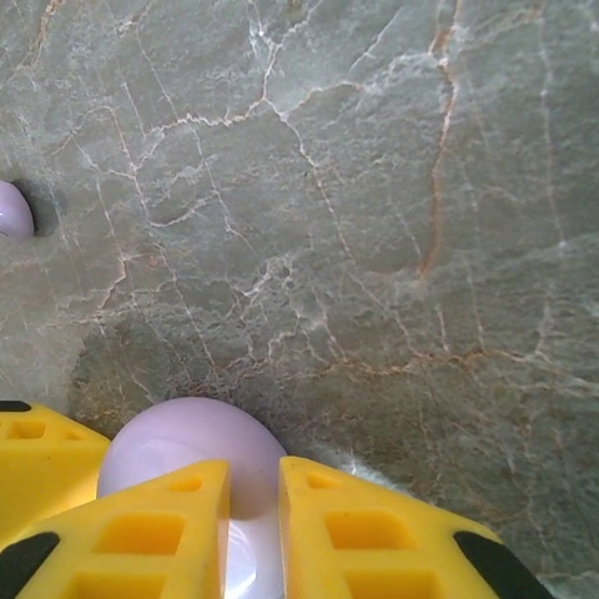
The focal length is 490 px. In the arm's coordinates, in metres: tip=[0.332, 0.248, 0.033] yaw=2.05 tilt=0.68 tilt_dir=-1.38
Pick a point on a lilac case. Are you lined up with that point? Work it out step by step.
Lilac case: at (187, 432)
Going straight down, the gripper lands at: (267, 469)
Offset right in the image ≈ -0.018 m
Offset up in the image ≈ 0.004 m
Image right, in the arm's axes = (cos(yaw), sin(yaw)) = (cos(2.05), sin(2.05)) = (-0.461, 0.887)
Image up, in the arm's axes = (-sin(yaw), cos(yaw)) = (-0.887, -0.461)
Move = offset right · image right + offset up · image up = -0.018 · (-0.461, 0.887) + 0.004 · (-0.887, -0.461) = (0.005, -0.018) m
Goal = tip + move = (0.332, 0.248) + (0.005, -0.018) = (0.337, 0.230) m
Length of the move = √(0.005² + (-0.018)²) = 0.019 m
Lined up (within 0.02 m)? 0.019 < 0.02, so yes
